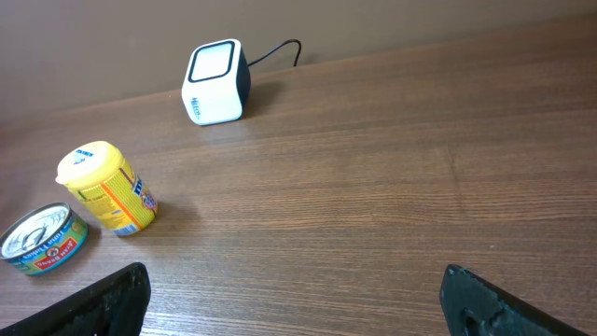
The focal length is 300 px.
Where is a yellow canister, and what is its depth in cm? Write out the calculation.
Pixel: (98, 176)
Endpoints: (72, 151), (148, 222)
Span in pixels = sqrt((148 - 72)**2 + (222 - 151)**2) = 104 px
True span ~ 10.1 cm
Depth = focal length * true span / span in pixels = 300 * 10.1 / 104 = 29.1 cm
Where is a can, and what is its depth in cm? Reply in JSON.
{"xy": [42, 239], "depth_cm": 30.4}
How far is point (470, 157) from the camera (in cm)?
29.4
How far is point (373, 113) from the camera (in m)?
0.39
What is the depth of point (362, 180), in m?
0.30
